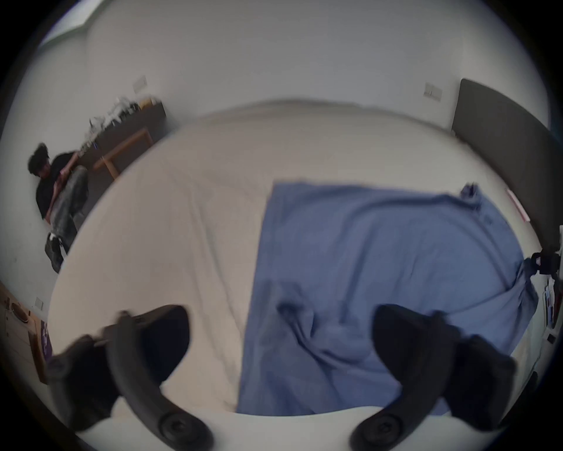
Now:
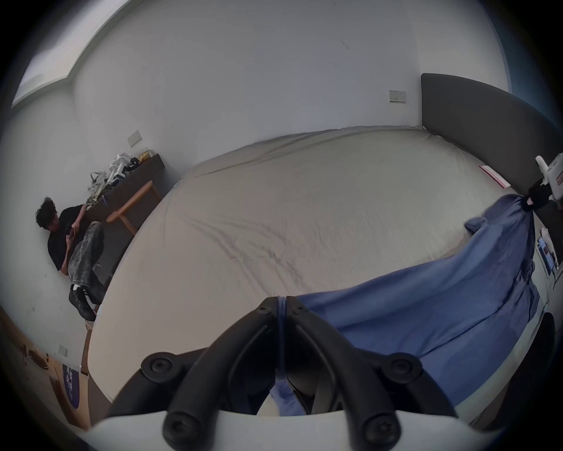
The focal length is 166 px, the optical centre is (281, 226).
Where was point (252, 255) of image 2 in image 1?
[220, 220]
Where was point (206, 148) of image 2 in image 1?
[213, 100]
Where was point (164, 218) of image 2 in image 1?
[146, 166]
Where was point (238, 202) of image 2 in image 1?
[227, 153]
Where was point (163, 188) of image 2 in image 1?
[158, 136]
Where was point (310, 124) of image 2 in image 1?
[332, 94]
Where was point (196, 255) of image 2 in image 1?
[158, 209]
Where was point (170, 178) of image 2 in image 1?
[169, 127]
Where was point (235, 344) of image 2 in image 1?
on the gripper
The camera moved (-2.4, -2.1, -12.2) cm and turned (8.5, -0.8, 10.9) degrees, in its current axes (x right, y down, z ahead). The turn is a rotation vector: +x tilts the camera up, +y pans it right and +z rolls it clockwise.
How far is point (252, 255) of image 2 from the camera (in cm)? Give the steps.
In image 1: (220, 220)
Lens distortion: small
Without the rotation = (220, 220) rotated by (-8.5, 0.8, -10.9) degrees = (224, 256)
Shift in x = 224 - 252 = -28 px
Pixels from centre = 224 - 281 = -57 px
Depth = (focal length * move right - pixels from centre * move ahead) / shift = (166 * (-2.4) - (-57) * (-12.2)) / (-28) = (-398.4 - 695.4) / (-28) = -1093.8 / (-28) = 39.1 cm
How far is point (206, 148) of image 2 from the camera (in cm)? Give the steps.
In image 1: (213, 100)
Lens distortion: too large to triangulate
Depth: about 111.1 cm
